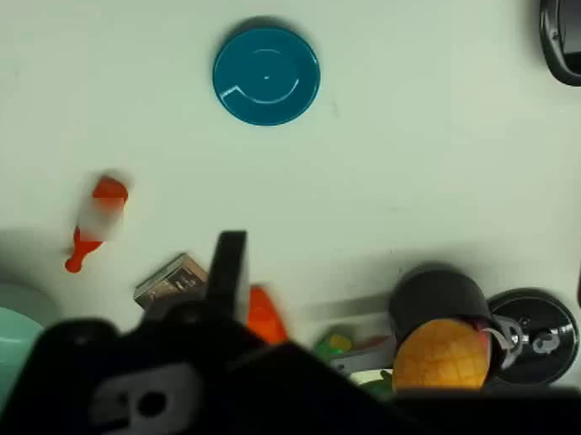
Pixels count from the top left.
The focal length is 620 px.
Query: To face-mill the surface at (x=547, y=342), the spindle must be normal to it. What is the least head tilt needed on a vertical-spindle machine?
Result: around 7 degrees
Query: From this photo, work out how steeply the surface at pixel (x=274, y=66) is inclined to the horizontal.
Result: around 1 degree
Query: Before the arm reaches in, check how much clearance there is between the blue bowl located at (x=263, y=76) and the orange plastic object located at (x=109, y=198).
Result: around 136 mm
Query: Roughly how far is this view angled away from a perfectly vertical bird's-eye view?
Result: around 32 degrees
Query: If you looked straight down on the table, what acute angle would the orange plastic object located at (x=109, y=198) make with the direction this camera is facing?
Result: around 36 degrees
